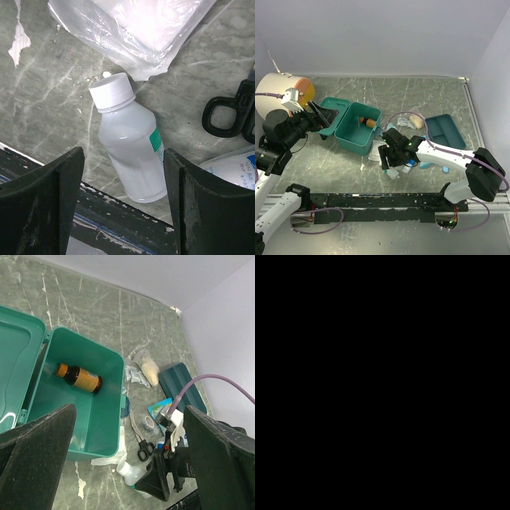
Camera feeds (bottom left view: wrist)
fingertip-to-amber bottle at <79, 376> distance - 0.334 meters
